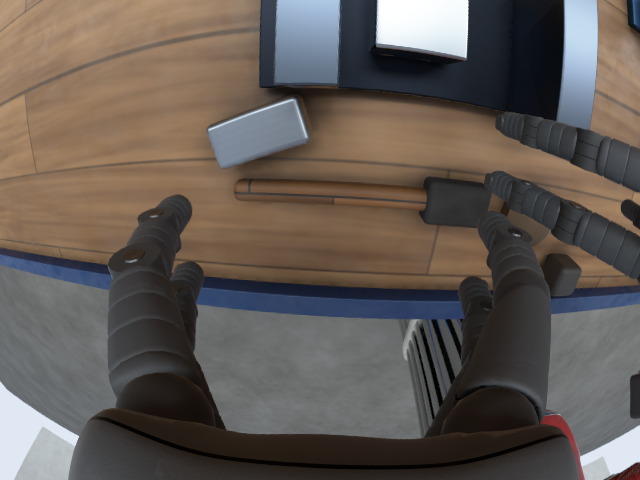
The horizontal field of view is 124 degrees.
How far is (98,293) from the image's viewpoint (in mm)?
1586

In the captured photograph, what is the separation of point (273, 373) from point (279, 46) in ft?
6.316

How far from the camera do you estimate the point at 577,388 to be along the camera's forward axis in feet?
6.343

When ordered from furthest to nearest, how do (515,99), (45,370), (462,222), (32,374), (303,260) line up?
(32,374) > (45,370) > (303,260) > (462,222) > (515,99)

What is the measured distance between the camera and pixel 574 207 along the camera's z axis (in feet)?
0.338

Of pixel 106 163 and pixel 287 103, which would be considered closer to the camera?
pixel 287 103

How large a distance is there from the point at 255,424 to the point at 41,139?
2.604m

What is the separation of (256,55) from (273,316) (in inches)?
56.24

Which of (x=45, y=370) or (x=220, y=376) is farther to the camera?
(x=45, y=370)

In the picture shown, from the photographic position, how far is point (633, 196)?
0.851ft

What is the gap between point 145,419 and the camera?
0.104 feet

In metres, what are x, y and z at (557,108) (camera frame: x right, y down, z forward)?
(0.171, -0.095, 0.151)

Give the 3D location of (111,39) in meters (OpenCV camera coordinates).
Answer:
(-0.234, -0.225, 0.220)

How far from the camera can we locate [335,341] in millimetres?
1593

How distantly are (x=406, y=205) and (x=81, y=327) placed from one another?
266.5 cm

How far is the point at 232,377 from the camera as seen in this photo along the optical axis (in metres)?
1.848

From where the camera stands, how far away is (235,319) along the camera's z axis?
156.2cm

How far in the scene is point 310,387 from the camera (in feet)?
6.018

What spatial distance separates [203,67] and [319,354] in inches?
64.96

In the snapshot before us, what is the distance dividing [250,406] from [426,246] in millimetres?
2251

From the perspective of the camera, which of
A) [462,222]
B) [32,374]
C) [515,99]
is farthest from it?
[32,374]

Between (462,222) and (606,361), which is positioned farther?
(606,361)

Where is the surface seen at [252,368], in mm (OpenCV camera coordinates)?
(-439, 836, 1773)
